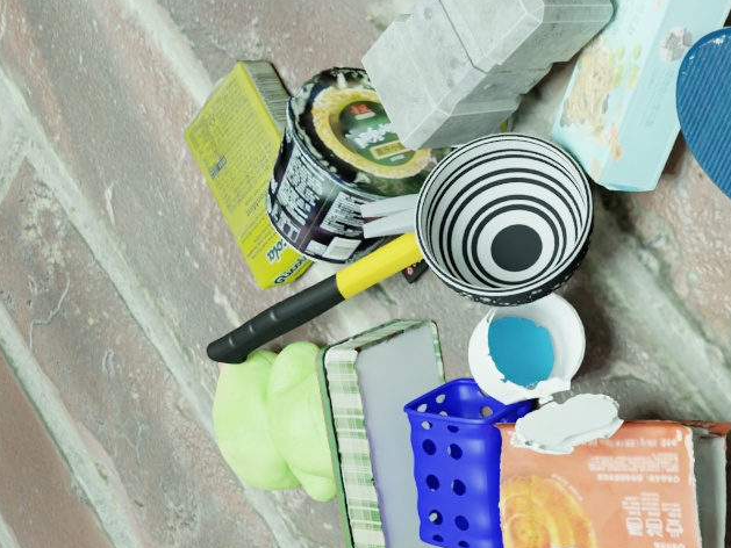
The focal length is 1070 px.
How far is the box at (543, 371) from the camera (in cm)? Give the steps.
Edges: (508, 307), (571, 452)
Real size ≈ 11.2 cm
Size in pixels = √((571 − 508)² + (452 − 307)²) = 158 px
Depth = focal length × real size / size in pixels = 1070 × 11.2 / 158 = 75.8 cm
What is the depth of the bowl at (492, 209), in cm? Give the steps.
Edges: (414, 216), (593, 216)
Real size ≈ 12.3 cm
Size in pixels = 593 − 414 = 179 px
Depth = focal length × real size / size in pixels = 1070 × 12.3 / 179 = 73.5 cm
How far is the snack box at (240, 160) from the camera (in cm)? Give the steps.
Edges: (236, 63), (264, 288)
Real size ≈ 20.6 cm
Size in pixels = √((264 − 236)² + (288 − 63)²) = 227 px
Depth = focal length × real size / size in pixels = 1070 × 20.6 / 227 = 97.1 cm
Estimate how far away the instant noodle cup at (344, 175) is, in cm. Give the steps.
Edges: (378, 95), (278, 234)
Real size ≈ 13.7 cm
Size in pixels = √((378 − 278)² + (234 − 95)²) = 171 px
Depth = focal length × real size / size in pixels = 1070 × 13.7 / 171 = 85.7 cm
